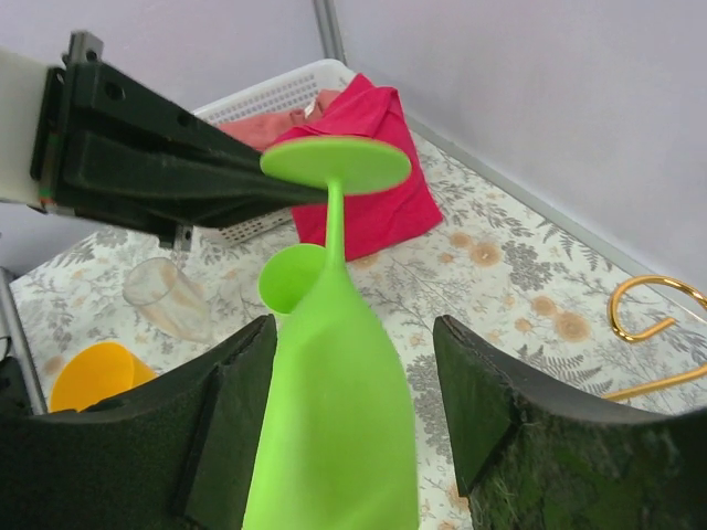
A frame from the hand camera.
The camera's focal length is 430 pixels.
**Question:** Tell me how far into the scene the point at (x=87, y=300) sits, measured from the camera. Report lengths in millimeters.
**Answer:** Approximately 667 millimeters.

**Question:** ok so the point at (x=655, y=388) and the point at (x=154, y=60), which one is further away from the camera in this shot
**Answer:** The point at (x=154, y=60) is the more distant one.

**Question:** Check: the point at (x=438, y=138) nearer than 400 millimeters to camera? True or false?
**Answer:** False

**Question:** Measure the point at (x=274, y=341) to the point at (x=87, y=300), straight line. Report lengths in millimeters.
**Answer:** Estimated: 652 millimeters.

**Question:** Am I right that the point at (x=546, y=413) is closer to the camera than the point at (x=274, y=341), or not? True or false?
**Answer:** True

